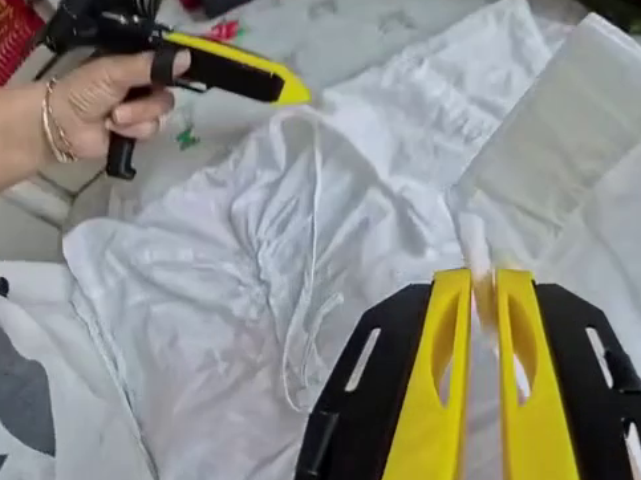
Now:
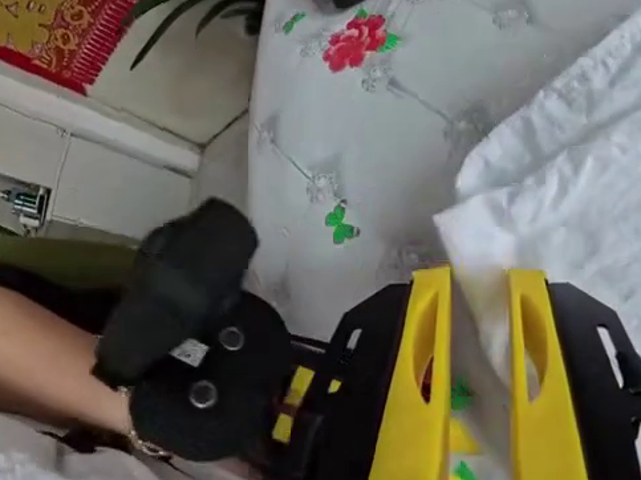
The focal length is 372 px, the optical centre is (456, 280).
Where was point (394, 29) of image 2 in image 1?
[244, 25]
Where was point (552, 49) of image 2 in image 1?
[333, 24]
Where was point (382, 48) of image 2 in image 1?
[234, 38]
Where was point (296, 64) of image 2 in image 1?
hidden
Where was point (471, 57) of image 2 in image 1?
[287, 34]
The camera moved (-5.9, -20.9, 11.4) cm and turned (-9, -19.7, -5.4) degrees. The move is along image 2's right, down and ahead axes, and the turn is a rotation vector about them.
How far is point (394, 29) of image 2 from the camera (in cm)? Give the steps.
In image 1: (244, 25)
Lens distortion: too large to triangulate
Depth: about 29.5 cm
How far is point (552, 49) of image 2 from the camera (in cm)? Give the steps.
In image 1: (333, 24)
Lens distortion: too large to triangulate
Depth: about 23.4 cm
